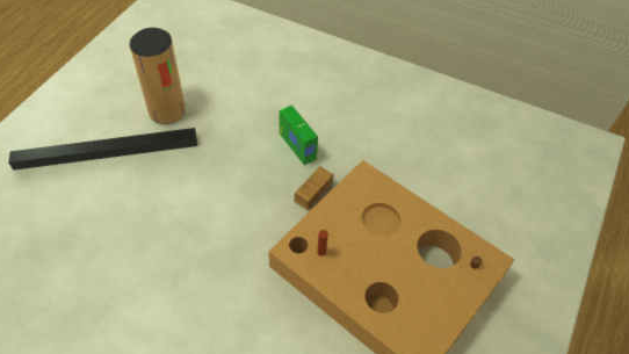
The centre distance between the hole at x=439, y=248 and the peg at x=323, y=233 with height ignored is 131 millimetres.
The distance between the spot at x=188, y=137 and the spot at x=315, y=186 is 185 millimetres.
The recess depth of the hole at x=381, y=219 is 8 millimetres.
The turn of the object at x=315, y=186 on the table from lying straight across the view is 53 degrees.
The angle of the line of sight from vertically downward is 36 degrees.
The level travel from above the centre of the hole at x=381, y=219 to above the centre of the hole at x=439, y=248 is 71 millimetres.
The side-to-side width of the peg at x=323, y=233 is 10 millimetres.
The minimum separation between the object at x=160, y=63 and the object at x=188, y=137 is 24 millimetres.
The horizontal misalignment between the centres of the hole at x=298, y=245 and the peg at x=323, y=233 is 27 millimetres.
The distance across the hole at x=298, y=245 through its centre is 21 millimetres.
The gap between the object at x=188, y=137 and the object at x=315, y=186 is 159 millimetres.
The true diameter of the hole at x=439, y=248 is 49 millimetres.
